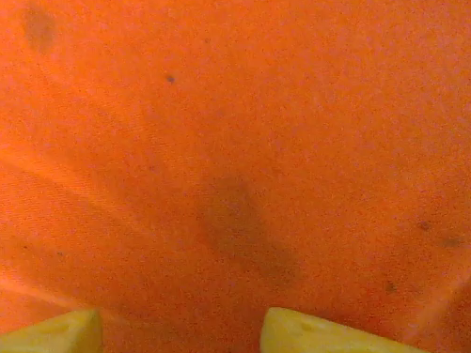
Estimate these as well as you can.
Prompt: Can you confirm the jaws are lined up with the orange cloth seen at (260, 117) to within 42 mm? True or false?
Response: false

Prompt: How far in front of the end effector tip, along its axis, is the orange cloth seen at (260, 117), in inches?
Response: 0.5 in

